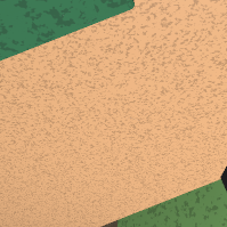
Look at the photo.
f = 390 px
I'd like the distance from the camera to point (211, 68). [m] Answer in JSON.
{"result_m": 0.269}
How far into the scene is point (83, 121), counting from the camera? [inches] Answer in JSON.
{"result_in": 12.5}
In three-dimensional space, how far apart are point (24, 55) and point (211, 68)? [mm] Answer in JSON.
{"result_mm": 121}
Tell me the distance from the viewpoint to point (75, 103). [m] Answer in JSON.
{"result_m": 0.294}
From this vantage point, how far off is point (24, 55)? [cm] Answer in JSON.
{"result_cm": 24.1}
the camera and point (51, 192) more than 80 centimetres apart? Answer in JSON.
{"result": false}
